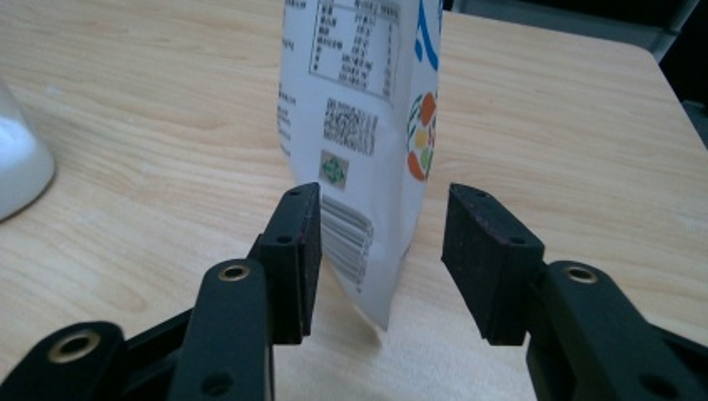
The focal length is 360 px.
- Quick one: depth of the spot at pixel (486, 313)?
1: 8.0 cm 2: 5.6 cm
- 1
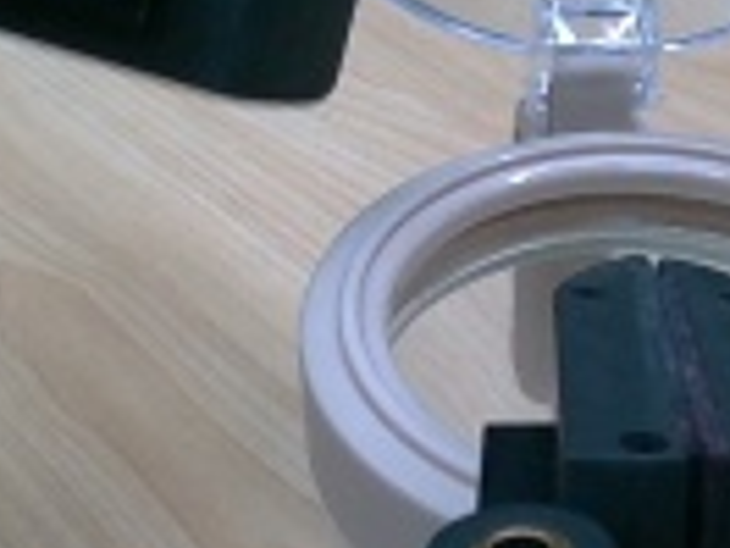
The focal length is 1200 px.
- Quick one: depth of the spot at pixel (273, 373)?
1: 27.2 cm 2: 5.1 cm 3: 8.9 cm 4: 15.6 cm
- 1
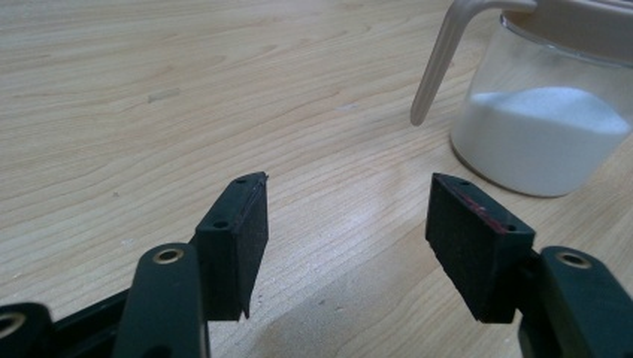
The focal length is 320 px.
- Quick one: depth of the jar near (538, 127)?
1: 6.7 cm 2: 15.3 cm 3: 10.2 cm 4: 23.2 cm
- 2
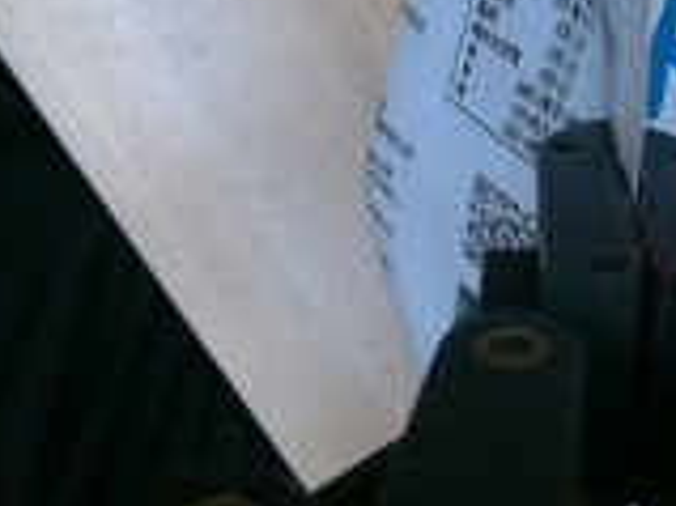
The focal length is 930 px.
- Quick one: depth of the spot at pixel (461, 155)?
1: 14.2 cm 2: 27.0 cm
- 1
